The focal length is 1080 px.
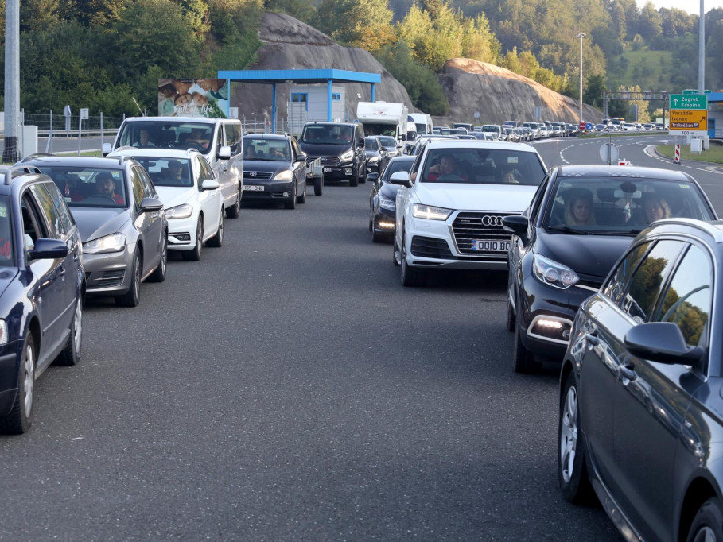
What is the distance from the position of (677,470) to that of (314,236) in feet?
53.1

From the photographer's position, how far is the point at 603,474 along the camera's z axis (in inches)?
182

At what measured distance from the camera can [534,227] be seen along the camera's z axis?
903 centimetres

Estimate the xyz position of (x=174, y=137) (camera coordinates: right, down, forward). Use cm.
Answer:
(-354, -254, 2051)

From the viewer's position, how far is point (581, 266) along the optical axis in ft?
26.7

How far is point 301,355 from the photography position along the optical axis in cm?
887

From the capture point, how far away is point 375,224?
18327 millimetres

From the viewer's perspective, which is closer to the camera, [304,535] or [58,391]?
[304,535]

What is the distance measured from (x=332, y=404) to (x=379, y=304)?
4557 mm

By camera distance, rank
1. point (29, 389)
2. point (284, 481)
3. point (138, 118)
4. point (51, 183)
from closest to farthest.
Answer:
point (284, 481) → point (29, 389) → point (51, 183) → point (138, 118)

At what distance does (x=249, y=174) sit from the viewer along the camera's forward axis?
2581 centimetres

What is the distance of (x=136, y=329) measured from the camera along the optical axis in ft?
33.2

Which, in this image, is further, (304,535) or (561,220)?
(561,220)

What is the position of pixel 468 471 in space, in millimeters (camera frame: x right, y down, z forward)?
(570, 1074, 5761)

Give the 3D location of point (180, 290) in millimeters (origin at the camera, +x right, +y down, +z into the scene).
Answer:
(-2117, 228, 12685)

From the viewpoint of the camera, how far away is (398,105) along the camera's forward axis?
49666mm

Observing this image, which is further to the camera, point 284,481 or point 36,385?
point 36,385

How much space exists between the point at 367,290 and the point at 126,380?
17.1ft

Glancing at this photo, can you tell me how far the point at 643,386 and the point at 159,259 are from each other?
9.65 meters

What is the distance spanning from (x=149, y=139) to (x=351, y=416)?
14291 millimetres

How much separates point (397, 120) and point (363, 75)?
2127 cm

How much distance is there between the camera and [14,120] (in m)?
27.4

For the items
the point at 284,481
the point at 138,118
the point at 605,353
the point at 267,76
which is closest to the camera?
the point at 605,353
